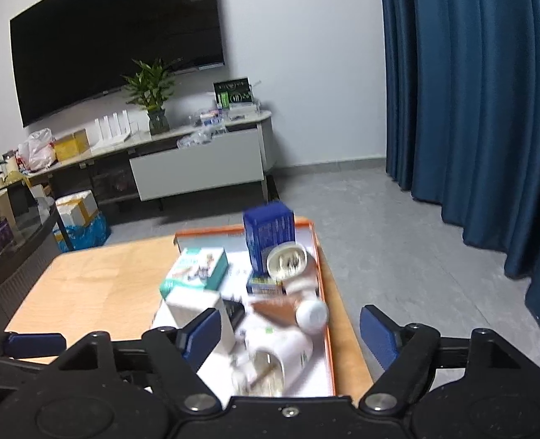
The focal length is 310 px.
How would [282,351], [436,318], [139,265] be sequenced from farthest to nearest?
[436,318], [139,265], [282,351]

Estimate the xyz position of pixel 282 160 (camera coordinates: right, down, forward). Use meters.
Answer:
(0.075, -0.353, 1.850)

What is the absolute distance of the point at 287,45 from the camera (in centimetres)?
151.2

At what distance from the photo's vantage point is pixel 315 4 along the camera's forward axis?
1393mm

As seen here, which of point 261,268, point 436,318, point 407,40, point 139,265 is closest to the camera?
point 261,268

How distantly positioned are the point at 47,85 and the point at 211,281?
1.909m

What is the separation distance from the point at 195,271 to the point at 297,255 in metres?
0.151

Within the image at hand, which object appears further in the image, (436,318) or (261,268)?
(436,318)

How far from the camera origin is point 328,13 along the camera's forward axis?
1.414 metres

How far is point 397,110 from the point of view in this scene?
1.475 meters

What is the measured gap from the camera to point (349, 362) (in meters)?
0.294

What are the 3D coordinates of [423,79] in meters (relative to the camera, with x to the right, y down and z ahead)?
(0.664, -0.630, 1.148)

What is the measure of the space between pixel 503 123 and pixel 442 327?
0.698 m

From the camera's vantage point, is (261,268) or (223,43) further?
(223,43)

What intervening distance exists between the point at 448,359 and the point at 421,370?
22mm

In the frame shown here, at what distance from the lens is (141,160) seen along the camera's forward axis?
4.280ft

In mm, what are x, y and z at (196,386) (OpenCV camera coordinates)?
(-17, 37, 60)

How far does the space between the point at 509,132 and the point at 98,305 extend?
1.200 metres

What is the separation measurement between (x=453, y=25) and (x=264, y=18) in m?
0.982

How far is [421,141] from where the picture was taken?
4.239ft

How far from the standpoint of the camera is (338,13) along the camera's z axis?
4.629ft

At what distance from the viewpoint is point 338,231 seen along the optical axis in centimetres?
128.3

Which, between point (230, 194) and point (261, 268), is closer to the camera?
point (261, 268)
